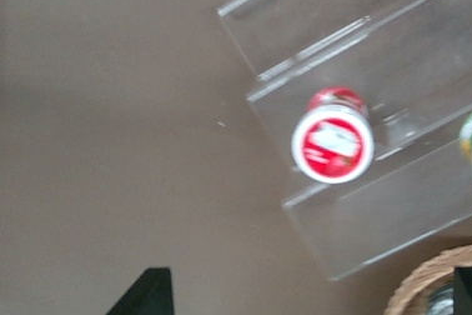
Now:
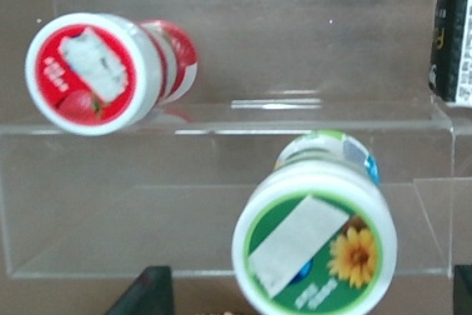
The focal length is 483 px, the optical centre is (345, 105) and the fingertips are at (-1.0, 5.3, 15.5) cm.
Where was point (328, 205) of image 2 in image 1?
out of view
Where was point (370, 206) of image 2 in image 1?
out of view
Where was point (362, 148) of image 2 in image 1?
out of view
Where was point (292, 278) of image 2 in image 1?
out of view
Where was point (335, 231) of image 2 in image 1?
out of view
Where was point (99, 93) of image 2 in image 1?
[345, 153]
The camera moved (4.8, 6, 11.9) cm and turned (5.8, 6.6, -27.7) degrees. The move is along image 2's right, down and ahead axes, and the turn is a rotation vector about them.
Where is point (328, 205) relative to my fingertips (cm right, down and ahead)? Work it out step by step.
In image 1: out of view, so can't triangulate
Depth by eye ≈ 15.5 cm
Right of the camera = (x − centre x) × depth ÷ focal length = (328 − 345) × 15.5 ÷ 483 = -0.5 cm
Down from the camera = (y − centre y) × depth ÷ focal length = (205 − 105) × 15.5 ÷ 483 = 3.2 cm
Offset = (right, down, depth) − fingertips = (-0.5, 3.2, 15.5) − (-1.0, 5.3, 15.5) = (0.5, -2.1, 0.0) cm
Between the fingers? no
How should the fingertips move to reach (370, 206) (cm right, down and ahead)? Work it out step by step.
In image 1: out of view, so can't triangulate
Depth by eye ≈ 15.7 cm
Right of the camera = (x − centre x) × depth ÷ focal length = (370 − 345) × 15.7 ÷ 483 = 0.8 cm
Down from the camera = (y − centre y) × depth ÷ focal length = (206 − 105) × 15.7 ÷ 483 = 3.3 cm
Offset = (right, down, depth) − fingertips = (0.8, 3.3, 15.7) − (-1.0, 5.3, 15.5) = (1.8, -2.0, 0.2) cm
Between the fingers? no
